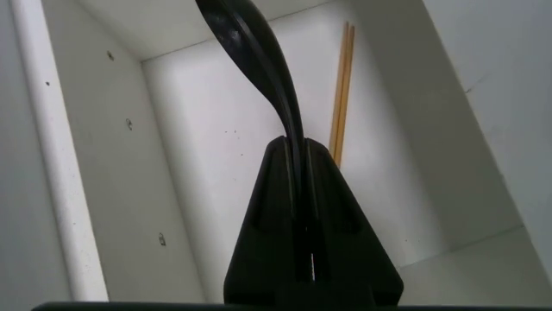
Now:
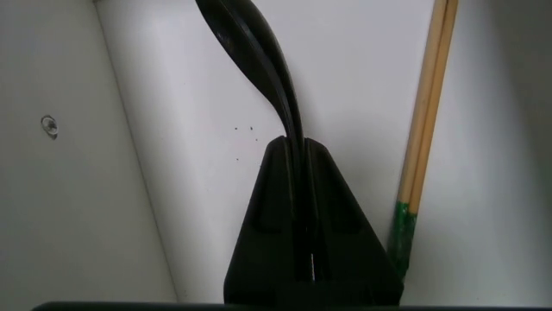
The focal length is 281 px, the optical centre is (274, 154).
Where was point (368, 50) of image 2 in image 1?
[305, 82]
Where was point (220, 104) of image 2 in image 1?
[217, 118]
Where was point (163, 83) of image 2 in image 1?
[182, 107]
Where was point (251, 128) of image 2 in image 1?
[236, 131]
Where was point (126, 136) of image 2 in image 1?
[159, 139]
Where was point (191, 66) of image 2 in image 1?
[199, 96]
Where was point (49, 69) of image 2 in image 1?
[125, 97]
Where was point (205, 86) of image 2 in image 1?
[208, 108]
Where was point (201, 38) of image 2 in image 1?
[205, 79]
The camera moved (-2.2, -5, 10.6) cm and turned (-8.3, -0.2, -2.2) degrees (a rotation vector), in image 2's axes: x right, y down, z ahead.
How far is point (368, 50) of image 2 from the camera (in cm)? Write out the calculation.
Match in image 1: (305, 82)
Lens distortion: small
With the camera's turn undone = (305, 82) rotated by (8.3, 0.2, 2.2) degrees = (311, 38)
Disparity in x = 311 − 368 = -57 px
Pixels from centre = 311 − 274 = 37 px
Depth = (focal length × move right − pixels from centre × move ahead) ÷ disparity = (281 × (-2.2) − 37 × 10.6) ÷ (-57) = (-618.2 − 392.2) ÷ (-57) = -1010.4 ÷ (-57) = 17.7 cm
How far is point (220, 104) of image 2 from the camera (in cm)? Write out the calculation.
Match in image 1: (217, 118)
Lens distortion: small
With the camera's turn undone = (217, 118) rotated by (8.3, 0.2, 2.2) degrees = (219, 73)
Disparity in y = 73 − 104 = -31 px
Pixels from centre = 73 − 154 = -81 px
Depth = (focal length × move down − pixels from centre × move ahead) ÷ disparity = (281 × (-5) − (-81) × 10.6) ÷ (-31) = (-1405 − (-858.6)) ÷ (-31) = -546.4 ÷ (-31) = 17.6 cm
